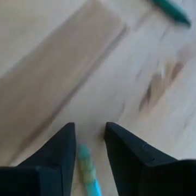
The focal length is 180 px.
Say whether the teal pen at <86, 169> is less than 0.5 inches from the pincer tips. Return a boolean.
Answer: false
